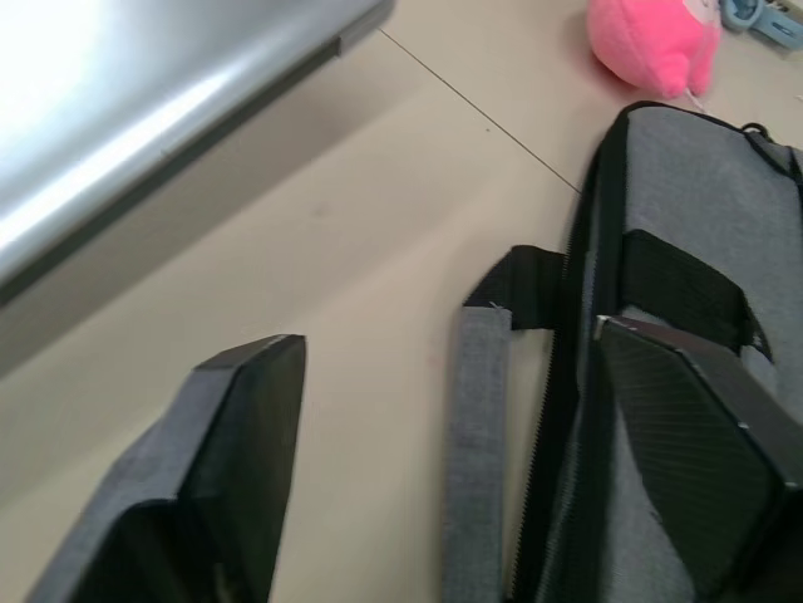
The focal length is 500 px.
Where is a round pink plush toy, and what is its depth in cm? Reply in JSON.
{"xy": [659, 44], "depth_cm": 26.1}
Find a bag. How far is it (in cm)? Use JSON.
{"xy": [668, 461], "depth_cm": 7.8}
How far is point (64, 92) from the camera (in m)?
0.124
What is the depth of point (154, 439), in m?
0.062
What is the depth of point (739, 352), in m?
0.179
